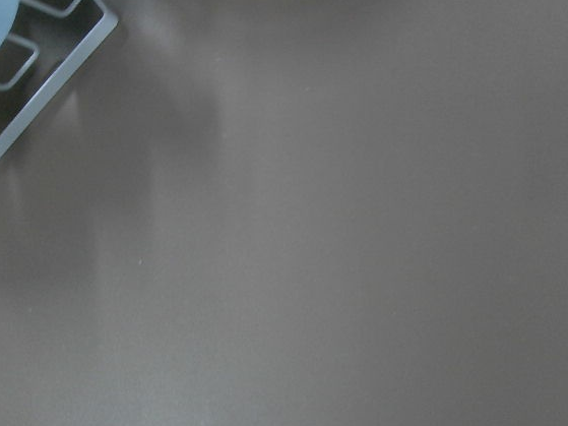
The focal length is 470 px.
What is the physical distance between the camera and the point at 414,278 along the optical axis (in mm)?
304

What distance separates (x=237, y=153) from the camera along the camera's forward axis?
33.6cm

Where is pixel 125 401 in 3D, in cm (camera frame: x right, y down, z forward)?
(-12.2, 14.5, 36.3)

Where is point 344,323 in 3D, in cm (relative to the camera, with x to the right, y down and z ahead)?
(4.1, 7.5, 31.6)

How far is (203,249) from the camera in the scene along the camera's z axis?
1.128 ft

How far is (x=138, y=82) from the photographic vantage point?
0.356 metres

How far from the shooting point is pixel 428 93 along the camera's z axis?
300 mm

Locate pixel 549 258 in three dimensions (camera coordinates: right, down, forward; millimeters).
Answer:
(160, 28, 279)

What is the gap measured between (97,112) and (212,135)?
97mm

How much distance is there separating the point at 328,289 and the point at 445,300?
0.076 meters

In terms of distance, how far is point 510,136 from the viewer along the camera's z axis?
0.287 meters

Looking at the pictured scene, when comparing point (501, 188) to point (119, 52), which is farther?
point (119, 52)

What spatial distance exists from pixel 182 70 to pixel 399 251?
7.88 inches

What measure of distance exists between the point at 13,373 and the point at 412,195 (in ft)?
1.144

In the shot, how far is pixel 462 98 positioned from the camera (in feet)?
0.966

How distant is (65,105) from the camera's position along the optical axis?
1.225ft

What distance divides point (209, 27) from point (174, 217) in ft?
0.450

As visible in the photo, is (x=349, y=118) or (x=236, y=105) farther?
(x=236, y=105)

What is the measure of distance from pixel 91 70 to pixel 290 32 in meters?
0.156

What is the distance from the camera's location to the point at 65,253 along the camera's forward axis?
1.234ft

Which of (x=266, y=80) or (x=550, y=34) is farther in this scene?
(x=266, y=80)
